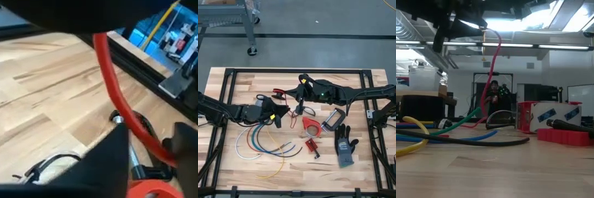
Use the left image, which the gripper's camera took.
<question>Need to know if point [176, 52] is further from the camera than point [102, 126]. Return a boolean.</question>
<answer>True</answer>
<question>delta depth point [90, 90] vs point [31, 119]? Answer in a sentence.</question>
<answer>Point [90, 90] sits 120 mm further back.</answer>
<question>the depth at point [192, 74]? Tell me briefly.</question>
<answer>Approximately 559 mm.</answer>
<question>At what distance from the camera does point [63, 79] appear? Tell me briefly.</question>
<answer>Close to 502 mm.</answer>
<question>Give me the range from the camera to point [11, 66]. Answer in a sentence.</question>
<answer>I'd say 471 mm.</answer>
